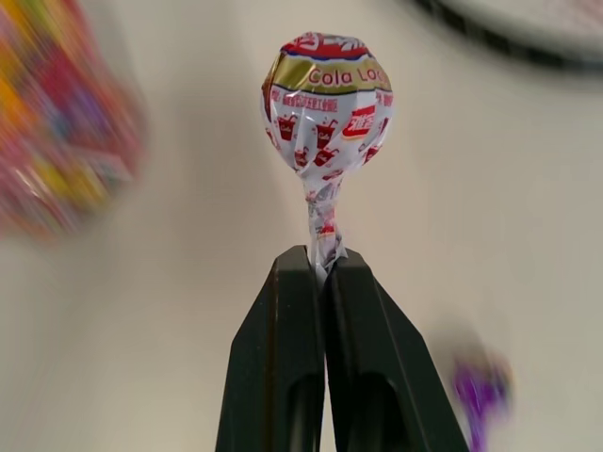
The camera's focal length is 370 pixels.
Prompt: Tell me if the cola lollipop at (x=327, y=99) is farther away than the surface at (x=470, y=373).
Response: Nope

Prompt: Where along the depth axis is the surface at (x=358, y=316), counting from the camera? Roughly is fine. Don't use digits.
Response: Sixty-seven millimetres

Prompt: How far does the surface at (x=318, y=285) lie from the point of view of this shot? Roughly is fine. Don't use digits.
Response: Eighty-two millimetres

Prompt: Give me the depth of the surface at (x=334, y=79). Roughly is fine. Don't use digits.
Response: Eighty-four millimetres

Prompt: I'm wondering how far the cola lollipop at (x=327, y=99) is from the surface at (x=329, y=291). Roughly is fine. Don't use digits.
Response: Forty-three millimetres

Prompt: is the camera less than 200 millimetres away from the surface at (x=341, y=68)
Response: Yep

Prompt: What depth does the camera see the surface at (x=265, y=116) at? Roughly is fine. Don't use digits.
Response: Ninety-one millimetres

